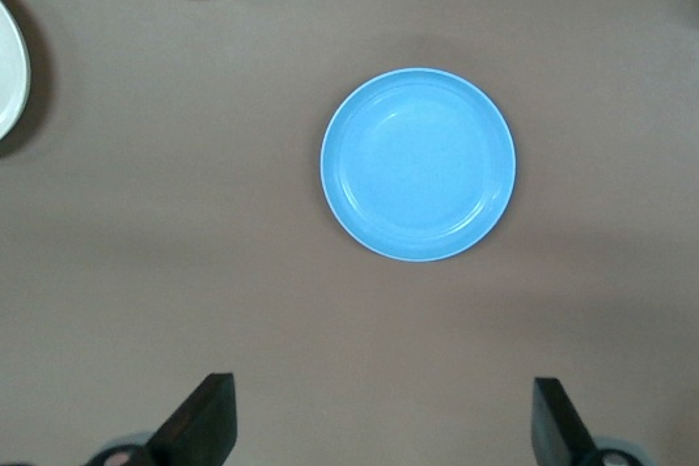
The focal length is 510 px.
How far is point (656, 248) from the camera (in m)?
0.55
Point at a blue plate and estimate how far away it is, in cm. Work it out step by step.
Pixel: (416, 157)
Opposite edges: (321, 164), (515, 164)
Size in pixels = 515 - 321 = 194 px
Physical size ≈ 20.0 cm
Distance from the camera = focal length × physical size / size in pixels = 510 × 20.0 / 194 = 52.6 cm
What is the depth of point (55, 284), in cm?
56.7
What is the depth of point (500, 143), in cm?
52.1
